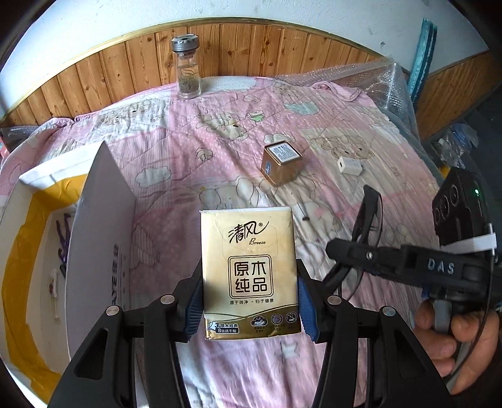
Left or right: which direction should I push the open white cardboard box located at [100, 238] to widen its gap from the photo's centre line?
=> Left.
Imagine arms parked at each side of the frame. Which arm, left or right, would need to stretch more to reach the open white cardboard box located at [100, 238]?
=> Right.
